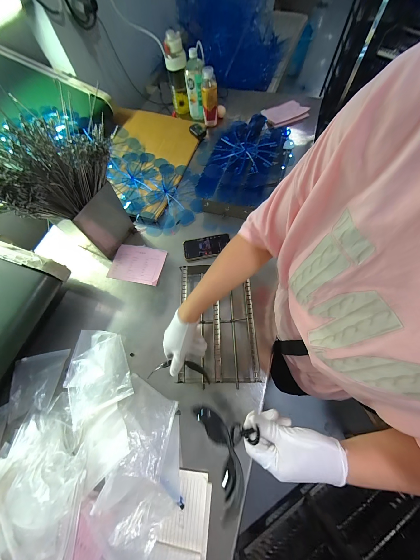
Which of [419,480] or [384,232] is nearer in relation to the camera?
[384,232]

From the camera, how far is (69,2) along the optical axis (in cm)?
76.8

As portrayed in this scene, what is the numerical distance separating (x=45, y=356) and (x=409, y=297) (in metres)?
0.774

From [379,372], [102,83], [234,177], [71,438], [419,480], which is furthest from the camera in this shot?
[102,83]

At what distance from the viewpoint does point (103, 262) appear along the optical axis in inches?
28.76

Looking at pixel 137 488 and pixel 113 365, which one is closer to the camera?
pixel 137 488

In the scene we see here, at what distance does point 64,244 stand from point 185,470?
718mm

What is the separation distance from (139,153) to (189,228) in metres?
0.432

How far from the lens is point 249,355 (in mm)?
559

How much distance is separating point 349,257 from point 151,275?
1.785ft

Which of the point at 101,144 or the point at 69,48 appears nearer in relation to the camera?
the point at 101,144

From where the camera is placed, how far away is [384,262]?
21.4cm

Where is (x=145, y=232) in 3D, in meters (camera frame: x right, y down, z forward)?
(-0.234, -0.173, 0.758)

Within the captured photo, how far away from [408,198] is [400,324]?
0.127 metres

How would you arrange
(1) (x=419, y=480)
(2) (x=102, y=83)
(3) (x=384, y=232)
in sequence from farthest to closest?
(2) (x=102, y=83), (1) (x=419, y=480), (3) (x=384, y=232)

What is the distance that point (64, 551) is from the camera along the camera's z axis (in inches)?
14.10

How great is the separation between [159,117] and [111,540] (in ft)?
4.233

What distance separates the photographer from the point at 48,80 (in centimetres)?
87.0

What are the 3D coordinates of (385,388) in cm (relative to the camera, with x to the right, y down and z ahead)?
(20.4, 12.6, 24.0)

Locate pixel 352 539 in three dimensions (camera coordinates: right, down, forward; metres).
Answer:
(0.486, 0.887, 0.708)

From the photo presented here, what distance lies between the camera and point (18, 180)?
32.7 cm

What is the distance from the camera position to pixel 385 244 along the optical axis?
20.6cm

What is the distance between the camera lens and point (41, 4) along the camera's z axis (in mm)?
709
